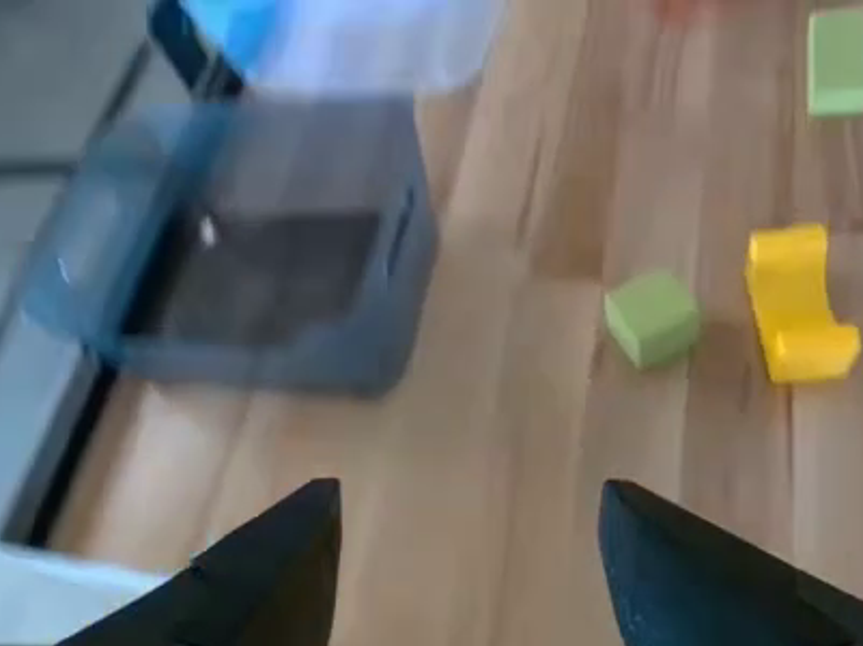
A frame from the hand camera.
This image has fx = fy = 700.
Please give the horizontal and the vertical move that line up the jaws with the green block at pixel (840, 67).
20.6 cm right, then 9.2 cm up

Along the approach axis only, how far from the fingertips to the green block at pixel (840, 67)?
29.6 cm

Am I, at my fingertips, closer than 70 cm to the dark grey bin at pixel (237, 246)? Return a boolean.
true

would 43 cm of forward travel leave the gripper short of the green cube at pixel (651, 304)
Return a boolean.
false

Verify: TCP axis passes within 4.4 cm of the green cube at pixel (651, 304). Return a boolean.
false

